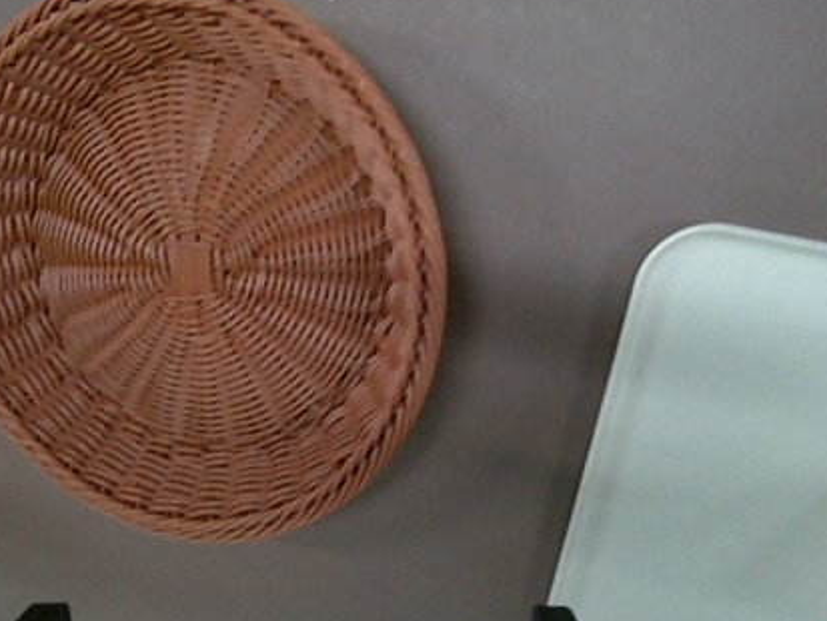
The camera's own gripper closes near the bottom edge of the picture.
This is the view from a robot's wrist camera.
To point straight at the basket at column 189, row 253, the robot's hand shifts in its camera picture up.
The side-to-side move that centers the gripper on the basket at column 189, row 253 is 85 mm left.
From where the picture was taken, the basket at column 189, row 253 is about 434 mm away.
